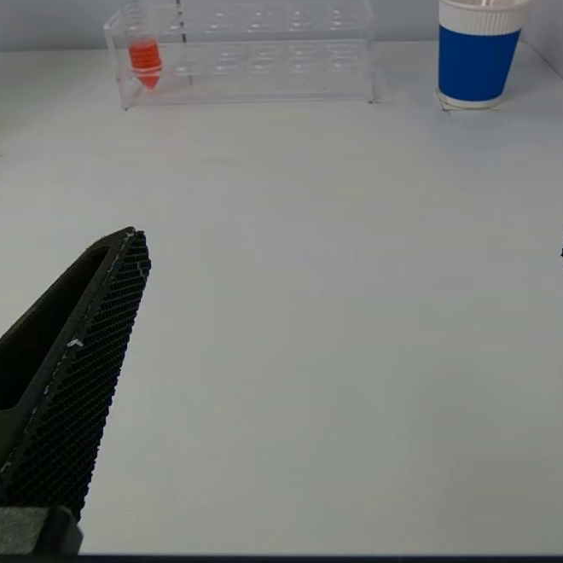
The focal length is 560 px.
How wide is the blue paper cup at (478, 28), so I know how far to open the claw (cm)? 6.3
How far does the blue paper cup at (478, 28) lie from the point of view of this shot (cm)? 45.0
